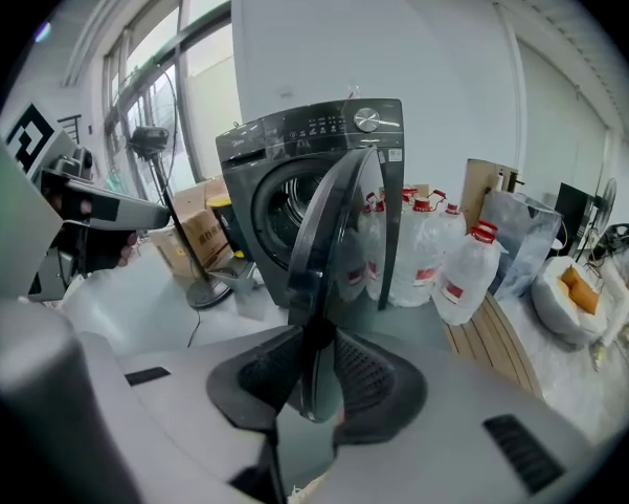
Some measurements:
> between the spot at (439, 279) and the spot at (402, 132) which is further from camera
The spot at (439, 279)
> Next, the distance between the spot at (193, 343) and the spot at (439, 279). In centimeters, please.
146.3 cm
> Estimate how far from the lens the spot at (459, 190) is. In centimeters, please.
98.4 cm
> whats closer to the camera the spot at (193, 343) or the spot at (270, 187)
The spot at (270, 187)
> From where this photo was taken, how far away is the spot at (249, 151), in centimeters?
43.4 cm
> I need the actual distance from the spot at (459, 190) to the spot at (402, 132), not the on-screen one. In centimeters, please.
119.2 cm
> I want to know how far the spot at (270, 187) is from the spot at (249, 151). In centimeters, please.
13.6 cm
